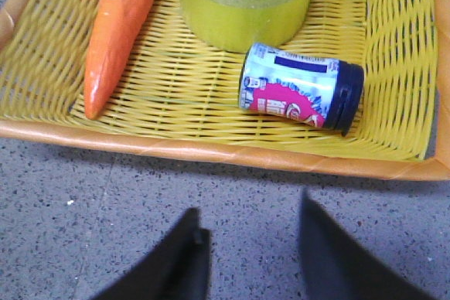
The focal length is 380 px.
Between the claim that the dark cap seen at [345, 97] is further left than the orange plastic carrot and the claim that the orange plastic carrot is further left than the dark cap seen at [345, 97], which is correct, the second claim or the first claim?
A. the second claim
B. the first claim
A.
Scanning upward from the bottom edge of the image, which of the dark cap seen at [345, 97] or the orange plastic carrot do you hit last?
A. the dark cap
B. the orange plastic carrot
B.
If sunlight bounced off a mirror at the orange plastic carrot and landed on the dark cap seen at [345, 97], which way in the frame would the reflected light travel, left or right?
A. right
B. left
A.
